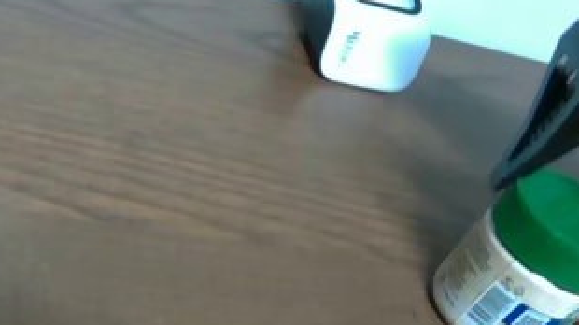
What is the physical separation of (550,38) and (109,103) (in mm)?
543

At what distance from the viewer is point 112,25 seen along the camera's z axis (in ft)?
1.536

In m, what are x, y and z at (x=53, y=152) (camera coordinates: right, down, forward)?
(-0.136, -0.006, 0.332)

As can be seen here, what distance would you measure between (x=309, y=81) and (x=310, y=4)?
0.102 metres

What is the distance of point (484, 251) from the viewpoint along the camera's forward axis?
1.065 ft

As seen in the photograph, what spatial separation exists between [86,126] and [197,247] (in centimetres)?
11.0

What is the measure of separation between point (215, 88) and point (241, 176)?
98 mm

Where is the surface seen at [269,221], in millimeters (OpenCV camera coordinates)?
(-13, 35, 361)

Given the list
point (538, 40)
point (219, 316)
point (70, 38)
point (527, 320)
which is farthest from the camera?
point (538, 40)

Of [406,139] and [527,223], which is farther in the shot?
[406,139]

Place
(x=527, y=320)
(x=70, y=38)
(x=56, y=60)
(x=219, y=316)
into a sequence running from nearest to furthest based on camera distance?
(x=219, y=316), (x=527, y=320), (x=56, y=60), (x=70, y=38)

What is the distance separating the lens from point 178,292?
0.292 metres

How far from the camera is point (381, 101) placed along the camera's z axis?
0.534 metres

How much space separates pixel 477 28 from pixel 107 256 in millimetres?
546

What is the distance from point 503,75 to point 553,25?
4.12 inches

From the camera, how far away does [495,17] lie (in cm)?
71.0

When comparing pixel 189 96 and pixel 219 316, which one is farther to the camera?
pixel 189 96

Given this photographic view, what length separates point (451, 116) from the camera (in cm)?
56.0

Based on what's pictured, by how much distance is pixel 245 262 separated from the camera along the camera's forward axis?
0.327 metres

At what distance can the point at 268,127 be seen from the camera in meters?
0.439

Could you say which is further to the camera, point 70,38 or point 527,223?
point 70,38

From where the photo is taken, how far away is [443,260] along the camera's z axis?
0.398 meters

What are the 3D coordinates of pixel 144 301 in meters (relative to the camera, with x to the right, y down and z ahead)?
(-0.069, 0.066, 0.279)
